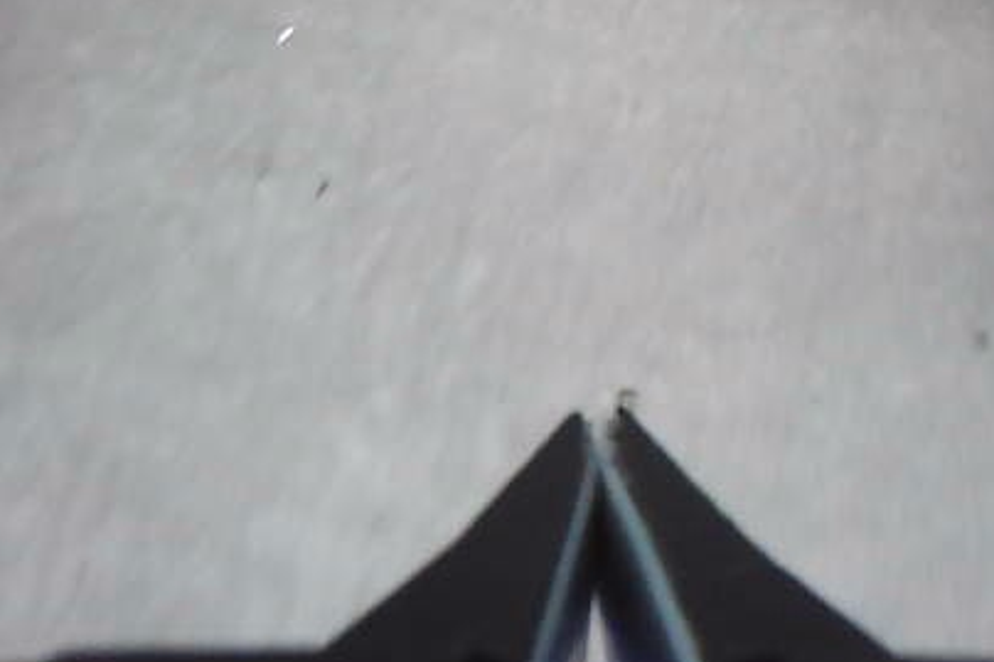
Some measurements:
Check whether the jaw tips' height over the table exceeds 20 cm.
yes
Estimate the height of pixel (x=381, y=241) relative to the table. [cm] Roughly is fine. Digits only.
0
